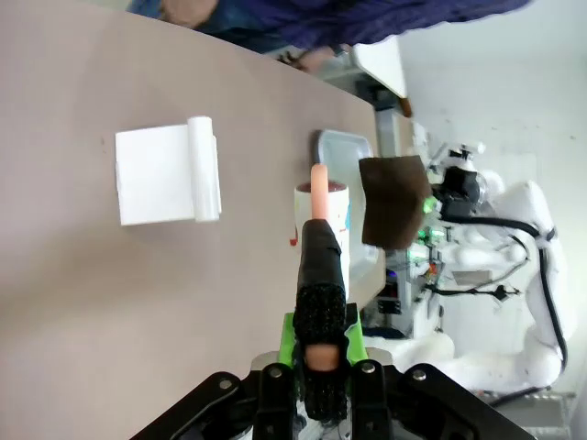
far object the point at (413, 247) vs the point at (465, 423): The point at (413, 247)
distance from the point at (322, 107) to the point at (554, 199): 10.6 feet
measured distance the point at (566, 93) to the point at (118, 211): 12.6 feet
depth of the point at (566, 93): 7.8 feet
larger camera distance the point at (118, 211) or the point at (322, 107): The point at (322, 107)
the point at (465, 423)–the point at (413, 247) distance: 6.5 feet
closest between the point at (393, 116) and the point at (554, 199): The point at (393, 116)
